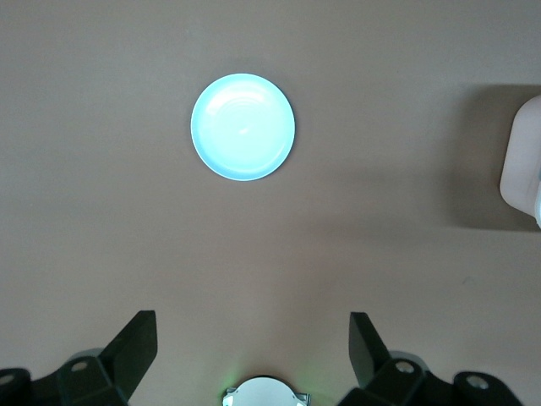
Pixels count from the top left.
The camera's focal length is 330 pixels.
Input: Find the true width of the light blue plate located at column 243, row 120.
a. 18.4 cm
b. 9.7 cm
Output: a. 18.4 cm
